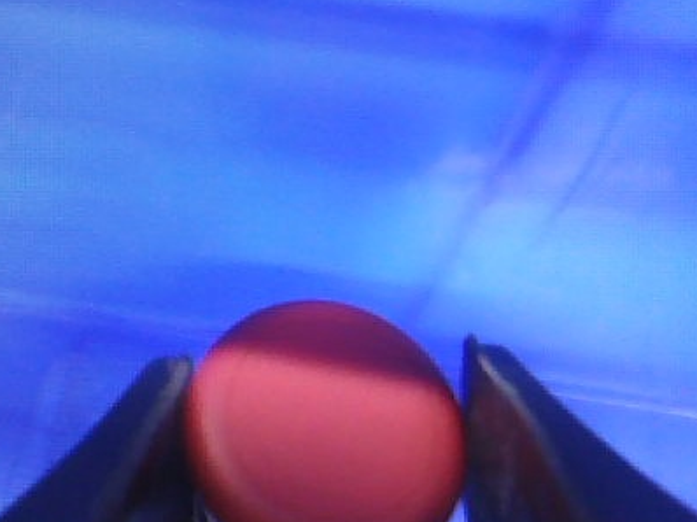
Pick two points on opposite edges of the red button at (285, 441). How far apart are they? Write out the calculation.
True size: about 3.3 cm
Edge pixels: (188, 441), (463, 441)
Size in pixels = 463 - 188 = 275 px
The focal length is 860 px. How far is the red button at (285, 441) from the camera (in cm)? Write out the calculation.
Depth = focal length * true size / size in pixels = 860 * 3.3 / 275 = 10.3 cm
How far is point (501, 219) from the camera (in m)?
0.123
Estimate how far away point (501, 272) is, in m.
0.140
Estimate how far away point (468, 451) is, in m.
0.110
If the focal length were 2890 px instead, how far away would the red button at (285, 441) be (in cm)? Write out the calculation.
Depth = focal length * true size / size in pixels = 2890 * 3.3 / 275 = 34.7 cm
